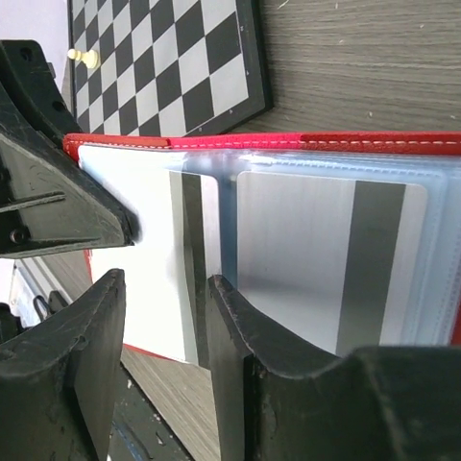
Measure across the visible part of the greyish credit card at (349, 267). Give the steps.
Actual size ≈ 5.3 cm
Edges: (237, 259), (414, 272)
Apparent size = √((414 - 237)² + (272 - 259)²) = 177 px
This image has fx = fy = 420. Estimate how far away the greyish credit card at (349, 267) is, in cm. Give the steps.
Depth = focal length × actual size / apparent size = 420 × 5.3 / 177 = 12.6 cm
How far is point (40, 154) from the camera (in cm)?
17.3
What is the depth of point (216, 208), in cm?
14.2
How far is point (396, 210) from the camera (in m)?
0.114
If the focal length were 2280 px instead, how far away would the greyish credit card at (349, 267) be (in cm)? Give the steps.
Depth = focal length × actual size / apparent size = 2280 × 5.3 / 177 = 68.3 cm
